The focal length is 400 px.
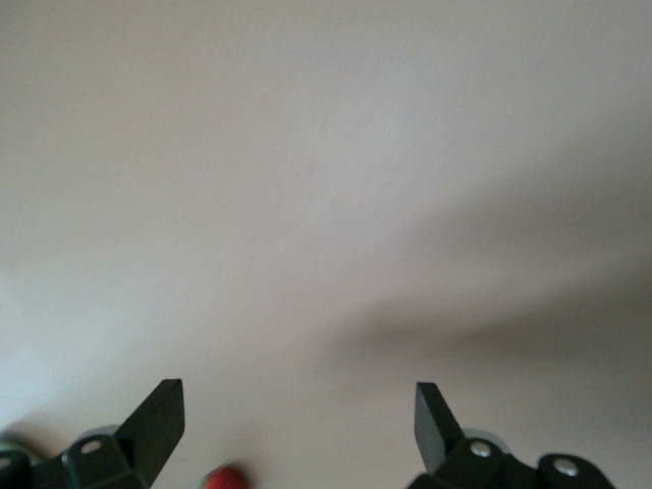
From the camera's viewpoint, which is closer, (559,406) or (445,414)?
(445,414)

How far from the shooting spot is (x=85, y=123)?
287 mm

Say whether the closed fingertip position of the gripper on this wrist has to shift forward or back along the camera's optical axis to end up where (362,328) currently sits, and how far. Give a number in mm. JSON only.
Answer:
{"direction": "forward", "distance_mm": 67}

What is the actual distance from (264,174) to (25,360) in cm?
31.8

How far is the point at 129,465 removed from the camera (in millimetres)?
108

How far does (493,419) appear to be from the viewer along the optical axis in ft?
0.692

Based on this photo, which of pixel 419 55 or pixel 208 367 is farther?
pixel 208 367

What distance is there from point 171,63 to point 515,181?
217 mm

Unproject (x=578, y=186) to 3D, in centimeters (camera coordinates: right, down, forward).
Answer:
(11.3, -2.7, 17.7)

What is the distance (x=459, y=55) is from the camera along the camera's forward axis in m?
0.186

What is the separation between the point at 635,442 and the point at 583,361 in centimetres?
4.4

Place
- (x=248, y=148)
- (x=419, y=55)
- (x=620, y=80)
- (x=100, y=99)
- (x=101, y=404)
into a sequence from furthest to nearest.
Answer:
(x=101, y=404)
(x=100, y=99)
(x=248, y=148)
(x=419, y=55)
(x=620, y=80)

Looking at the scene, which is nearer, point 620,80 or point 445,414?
point 445,414

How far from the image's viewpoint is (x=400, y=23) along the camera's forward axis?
194mm

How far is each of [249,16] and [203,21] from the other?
3.2 centimetres

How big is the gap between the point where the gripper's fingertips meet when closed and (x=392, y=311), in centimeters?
7.8

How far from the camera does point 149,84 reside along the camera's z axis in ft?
0.848

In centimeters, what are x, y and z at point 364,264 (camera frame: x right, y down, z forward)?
(2.0, 1.0, 22.4)

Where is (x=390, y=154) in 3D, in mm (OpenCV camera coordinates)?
(33, -48, 207)

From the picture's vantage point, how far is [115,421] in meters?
0.335

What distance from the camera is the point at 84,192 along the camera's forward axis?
0.300 m

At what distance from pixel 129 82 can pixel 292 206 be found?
146mm

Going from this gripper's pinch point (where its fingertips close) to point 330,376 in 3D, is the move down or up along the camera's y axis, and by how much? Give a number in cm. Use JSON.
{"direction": "down", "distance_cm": 2.1}

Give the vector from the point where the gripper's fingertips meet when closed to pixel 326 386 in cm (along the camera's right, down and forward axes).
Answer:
(0.9, 2.8, 8.3)

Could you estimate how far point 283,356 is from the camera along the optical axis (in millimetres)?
256

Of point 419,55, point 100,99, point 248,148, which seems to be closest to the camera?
point 419,55

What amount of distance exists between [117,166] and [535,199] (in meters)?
0.270
